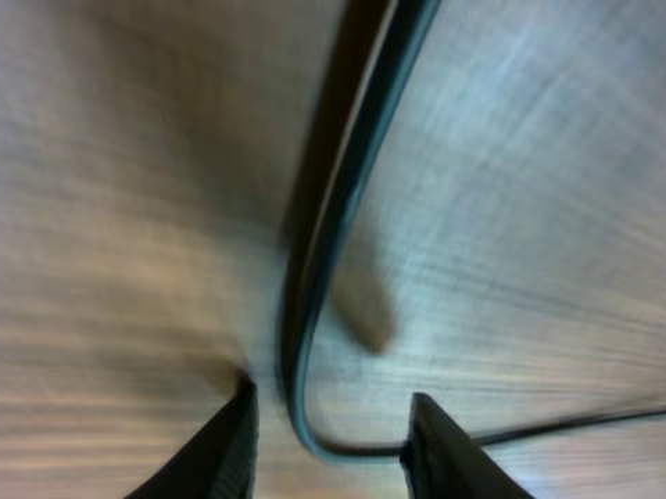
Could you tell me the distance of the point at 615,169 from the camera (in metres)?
0.07

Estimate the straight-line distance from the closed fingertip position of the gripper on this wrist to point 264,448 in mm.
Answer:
28

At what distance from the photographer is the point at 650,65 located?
0.200 feet

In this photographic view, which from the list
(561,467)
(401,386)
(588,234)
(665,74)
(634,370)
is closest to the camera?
(665,74)

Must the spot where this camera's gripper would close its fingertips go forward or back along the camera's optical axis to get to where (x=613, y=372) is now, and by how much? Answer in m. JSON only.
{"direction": "forward", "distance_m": 0.042}

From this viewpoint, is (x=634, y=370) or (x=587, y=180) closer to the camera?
(x=587, y=180)

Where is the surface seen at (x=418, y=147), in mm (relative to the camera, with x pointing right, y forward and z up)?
(11, 60, 14)

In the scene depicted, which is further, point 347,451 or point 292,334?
point 347,451

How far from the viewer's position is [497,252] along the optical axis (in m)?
0.08

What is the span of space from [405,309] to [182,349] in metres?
0.04

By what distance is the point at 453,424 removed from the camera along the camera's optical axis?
2.98 inches

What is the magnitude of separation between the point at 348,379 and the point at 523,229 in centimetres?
4.7

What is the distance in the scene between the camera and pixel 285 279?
72mm

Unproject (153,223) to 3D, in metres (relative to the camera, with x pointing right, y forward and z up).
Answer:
(-0.024, 0.059, 0.003)

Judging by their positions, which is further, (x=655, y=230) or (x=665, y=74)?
(x=655, y=230)

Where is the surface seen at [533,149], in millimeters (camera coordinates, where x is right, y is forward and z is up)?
(29, 66, 15)

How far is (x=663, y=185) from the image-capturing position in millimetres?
80

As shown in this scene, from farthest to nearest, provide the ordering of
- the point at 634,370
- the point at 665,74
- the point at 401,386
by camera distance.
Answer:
1. the point at 634,370
2. the point at 401,386
3. the point at 665,74

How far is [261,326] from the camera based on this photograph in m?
0.08

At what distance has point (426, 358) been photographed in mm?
101

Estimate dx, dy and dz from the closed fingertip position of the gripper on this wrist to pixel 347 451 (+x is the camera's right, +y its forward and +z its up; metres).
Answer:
(0.004, 0.031, -0.022)

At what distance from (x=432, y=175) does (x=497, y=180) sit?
12mm

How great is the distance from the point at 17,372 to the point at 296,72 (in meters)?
0.07

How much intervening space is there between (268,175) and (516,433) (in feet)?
0.45

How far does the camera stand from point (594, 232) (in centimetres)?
8.4

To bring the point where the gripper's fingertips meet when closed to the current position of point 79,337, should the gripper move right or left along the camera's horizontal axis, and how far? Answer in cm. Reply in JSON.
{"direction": "left", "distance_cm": 4.0}
